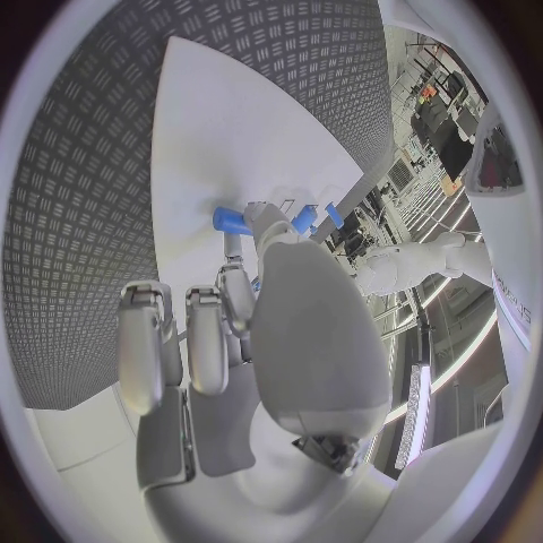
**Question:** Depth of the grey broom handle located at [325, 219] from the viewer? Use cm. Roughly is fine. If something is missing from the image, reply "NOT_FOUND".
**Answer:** NOT_FOUND

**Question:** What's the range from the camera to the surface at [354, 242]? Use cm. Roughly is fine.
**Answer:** 163

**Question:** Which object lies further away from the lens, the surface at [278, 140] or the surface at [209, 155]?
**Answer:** surface at [278, 140]

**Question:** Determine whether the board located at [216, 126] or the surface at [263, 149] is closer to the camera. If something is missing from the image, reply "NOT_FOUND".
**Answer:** board located at [216, 126]

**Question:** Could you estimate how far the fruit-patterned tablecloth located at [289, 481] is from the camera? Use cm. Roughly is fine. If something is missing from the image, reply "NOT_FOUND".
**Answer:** NOT_FOUND

